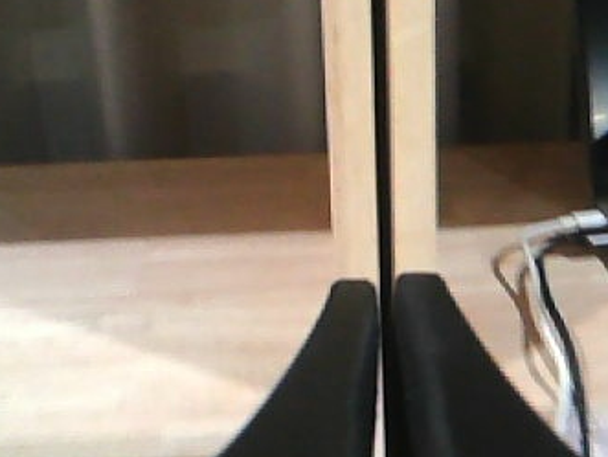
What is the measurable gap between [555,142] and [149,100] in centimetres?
33.1

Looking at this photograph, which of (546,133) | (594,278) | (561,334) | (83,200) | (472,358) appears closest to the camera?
(472,358)

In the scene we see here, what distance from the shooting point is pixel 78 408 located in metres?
0.429

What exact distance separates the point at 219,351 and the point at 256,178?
217 millimetres

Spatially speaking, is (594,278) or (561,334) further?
(594,278)

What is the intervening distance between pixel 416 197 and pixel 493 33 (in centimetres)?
36.7

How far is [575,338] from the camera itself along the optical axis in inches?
17.64

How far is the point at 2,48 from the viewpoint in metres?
0.721

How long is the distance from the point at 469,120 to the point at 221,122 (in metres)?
0.201

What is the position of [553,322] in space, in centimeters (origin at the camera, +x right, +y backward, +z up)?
(12.0, -43.7, -4.5)

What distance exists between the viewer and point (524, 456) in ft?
0.257

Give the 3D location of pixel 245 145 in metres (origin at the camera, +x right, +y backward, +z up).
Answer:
(-0.048, -0.750, 0.068)

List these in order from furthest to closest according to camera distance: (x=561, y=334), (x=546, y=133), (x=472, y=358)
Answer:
(x=546, y=133) > (x=561, y=334) > (x=472, y=358)

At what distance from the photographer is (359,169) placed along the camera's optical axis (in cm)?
35.4

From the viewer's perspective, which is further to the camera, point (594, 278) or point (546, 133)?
point (546, 133)

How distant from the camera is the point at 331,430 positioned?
84 millimetres

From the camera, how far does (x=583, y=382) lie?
0.421 meters

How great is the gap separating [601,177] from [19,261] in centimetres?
35.2

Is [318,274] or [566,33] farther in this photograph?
[566,33]

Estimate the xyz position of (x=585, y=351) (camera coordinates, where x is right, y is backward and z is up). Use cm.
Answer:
(13.5, -43.9, -5.9)

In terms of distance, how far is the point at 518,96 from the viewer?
0.709m

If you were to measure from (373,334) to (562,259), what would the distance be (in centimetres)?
43.5

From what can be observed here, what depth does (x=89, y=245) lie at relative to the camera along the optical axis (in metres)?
0.573
